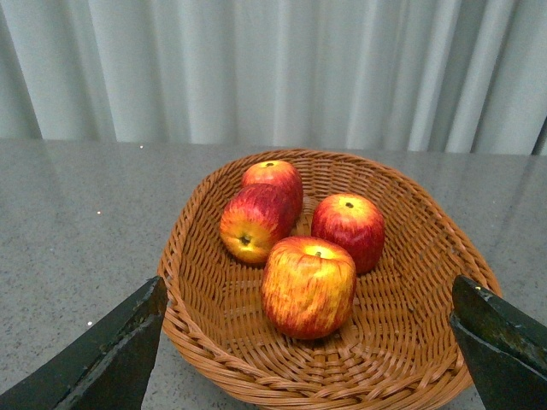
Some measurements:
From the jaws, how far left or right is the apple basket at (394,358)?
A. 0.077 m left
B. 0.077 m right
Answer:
B
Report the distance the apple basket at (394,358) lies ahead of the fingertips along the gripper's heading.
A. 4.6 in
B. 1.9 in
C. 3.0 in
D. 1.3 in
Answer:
C
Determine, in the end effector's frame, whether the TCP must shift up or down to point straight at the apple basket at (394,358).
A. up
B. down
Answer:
B
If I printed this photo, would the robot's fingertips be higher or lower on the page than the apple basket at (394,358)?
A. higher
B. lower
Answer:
A
